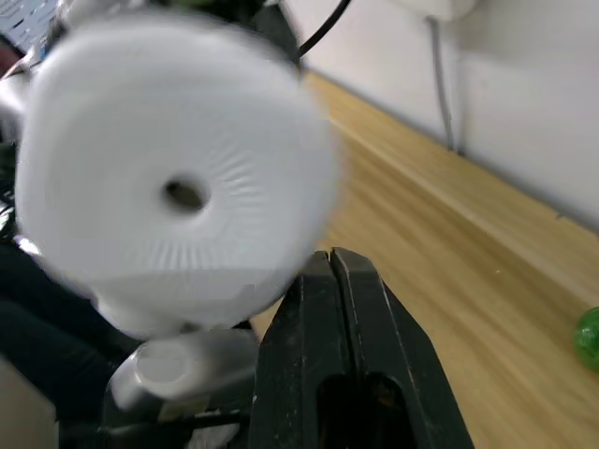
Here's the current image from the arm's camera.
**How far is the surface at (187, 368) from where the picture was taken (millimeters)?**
421 millimeters.

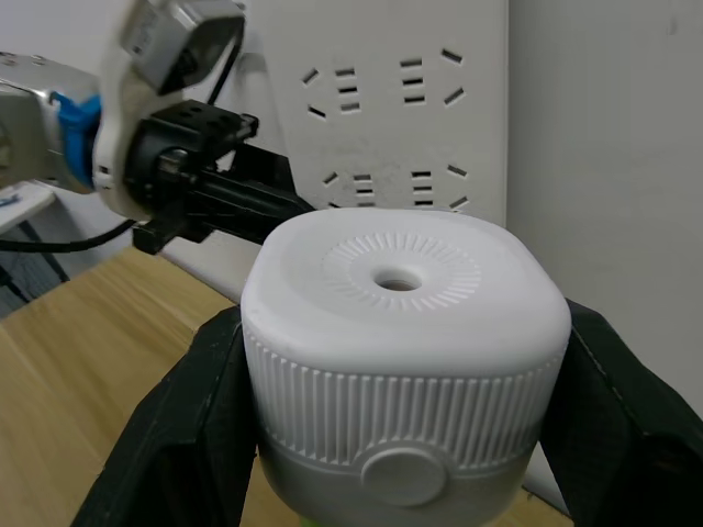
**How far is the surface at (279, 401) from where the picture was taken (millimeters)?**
67 millimeters.

